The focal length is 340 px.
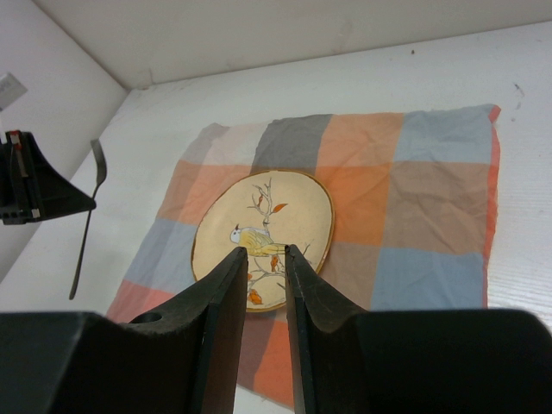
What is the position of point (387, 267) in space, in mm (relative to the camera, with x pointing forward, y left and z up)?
(352, -114, -60)

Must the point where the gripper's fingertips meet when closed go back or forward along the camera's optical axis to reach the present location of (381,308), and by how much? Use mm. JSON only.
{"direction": "forward", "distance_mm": 186}

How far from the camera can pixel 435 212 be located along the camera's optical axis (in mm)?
355

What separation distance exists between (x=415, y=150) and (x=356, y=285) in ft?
0.562

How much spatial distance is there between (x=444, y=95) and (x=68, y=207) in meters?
0.497

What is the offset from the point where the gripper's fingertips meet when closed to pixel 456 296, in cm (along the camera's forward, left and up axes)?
(15.6, -16.7, -5.9)

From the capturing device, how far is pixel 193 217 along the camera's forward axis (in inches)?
19.92

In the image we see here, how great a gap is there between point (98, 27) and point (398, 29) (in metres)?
0.615

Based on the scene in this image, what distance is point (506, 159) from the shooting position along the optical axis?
0.367m

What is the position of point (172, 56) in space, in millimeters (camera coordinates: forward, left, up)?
(733, 228, 331)

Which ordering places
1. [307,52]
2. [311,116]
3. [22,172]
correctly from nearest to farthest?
1. [22,172]
2. [311,116]
3. [307,52]

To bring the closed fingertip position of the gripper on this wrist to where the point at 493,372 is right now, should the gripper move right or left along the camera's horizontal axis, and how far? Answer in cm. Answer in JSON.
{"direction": "right", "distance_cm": 2.4}

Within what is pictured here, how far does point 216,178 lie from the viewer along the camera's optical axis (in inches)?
20.51

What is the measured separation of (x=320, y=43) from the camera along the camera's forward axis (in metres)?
0.584

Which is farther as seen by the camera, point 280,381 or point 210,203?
point 210,203

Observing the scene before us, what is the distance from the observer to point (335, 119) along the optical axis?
475 mm

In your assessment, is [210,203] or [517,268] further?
[210,203]

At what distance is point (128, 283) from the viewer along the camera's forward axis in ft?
1.632

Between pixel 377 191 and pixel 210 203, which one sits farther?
pixel 210 203

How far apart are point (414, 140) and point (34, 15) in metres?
0.807

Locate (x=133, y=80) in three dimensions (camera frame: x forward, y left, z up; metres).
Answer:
(0.851, 0.363, 0.324)

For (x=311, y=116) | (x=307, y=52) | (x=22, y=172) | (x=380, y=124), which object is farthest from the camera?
(x=307, y=52)

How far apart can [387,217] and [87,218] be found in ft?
1.845

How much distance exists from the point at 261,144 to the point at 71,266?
1.327 feet

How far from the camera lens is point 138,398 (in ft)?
0.163

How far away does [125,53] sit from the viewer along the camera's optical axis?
2.535 feet

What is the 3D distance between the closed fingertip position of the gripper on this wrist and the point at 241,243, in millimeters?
303
